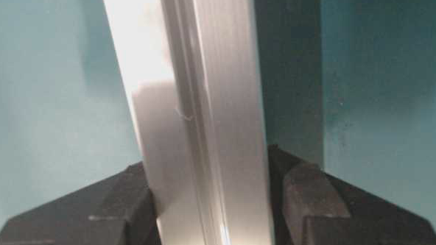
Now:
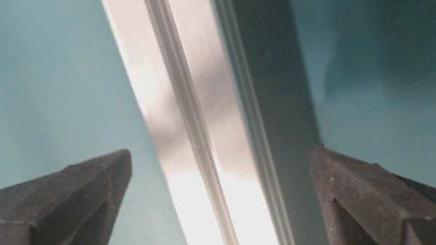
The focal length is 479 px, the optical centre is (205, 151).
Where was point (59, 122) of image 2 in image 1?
[26, 85]
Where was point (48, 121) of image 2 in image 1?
[12, 82]
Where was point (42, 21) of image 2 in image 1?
out of view
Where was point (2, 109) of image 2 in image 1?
out of view
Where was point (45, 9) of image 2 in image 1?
out of view
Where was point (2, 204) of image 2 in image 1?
on the gripper
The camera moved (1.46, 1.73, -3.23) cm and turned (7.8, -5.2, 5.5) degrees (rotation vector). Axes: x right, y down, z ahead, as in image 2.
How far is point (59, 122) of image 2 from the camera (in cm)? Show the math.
Same point in image 1: (26, 85)
Lens distortion: small
Without the rotation = (26, 85) rotated by (-7.8, 5.2, -5.5) degrees = (73, 166)
Parallax in y = 166 - 122 = 44 px
Pixels from centre = 166 - 151 = 15 px
Depth = (focal length * move down - pixels from centre * move ahead) / parallax = (479 * 1.73 - 15 * (-3.23)) / 44 = (828.67 - (-48.45)) / 44 = 877.12 / 44 = 19.9 cm
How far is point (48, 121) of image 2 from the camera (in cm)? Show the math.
Same point in image 1: (12, 82)
Lens distortion: small
Without the rotation = (12, 82) rotated by (-7.8, 5.2, -5.5) degrees = (60, 165)
Parallax in y = 165 - 121 = 44 px
Pixels from centre = 165 - 151 = 14 px
Depth = (focal length * move down - pixels from centre * move ahead) / parallax = (479 * 1.73 - 14 * (-3.23)) / 44 = (828.67 - (-45.22)) / 44 = 873.89 / 44 = 19.9 cm
